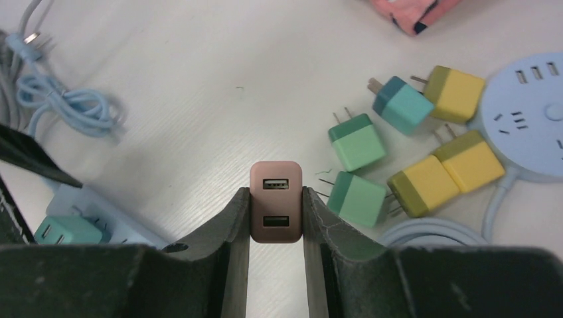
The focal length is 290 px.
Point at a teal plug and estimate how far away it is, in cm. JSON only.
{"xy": [403, 107], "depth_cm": 24.6}
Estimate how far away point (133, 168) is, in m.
0.34
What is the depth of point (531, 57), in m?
0.24
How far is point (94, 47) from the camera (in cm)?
38.6
